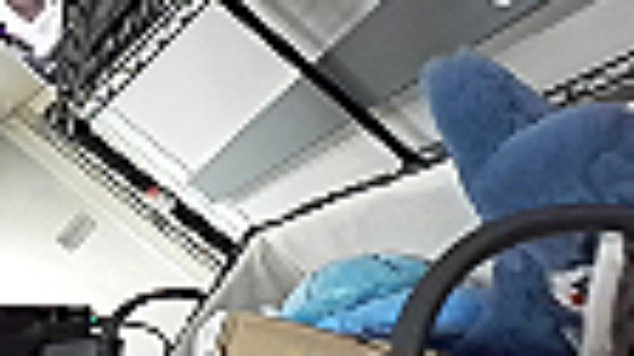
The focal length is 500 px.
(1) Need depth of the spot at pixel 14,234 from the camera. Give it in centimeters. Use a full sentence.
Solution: The spot at pixel 14,234 has a depth from the camera of 267.2 centimeters.
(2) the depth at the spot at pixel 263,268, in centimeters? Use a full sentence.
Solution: The spot at pixel 263,268 appears at a camera distance of 39.3 centimeters.
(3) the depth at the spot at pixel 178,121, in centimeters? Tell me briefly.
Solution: The depth of the spot at pixel 178,121 is 139.2 centimeters.
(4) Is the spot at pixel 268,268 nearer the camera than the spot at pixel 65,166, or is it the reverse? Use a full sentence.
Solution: Measured from the camera, the closer of the spot at pixel 268,268 and the spot at pixel 65,166 is the spot at pixel 268,268.
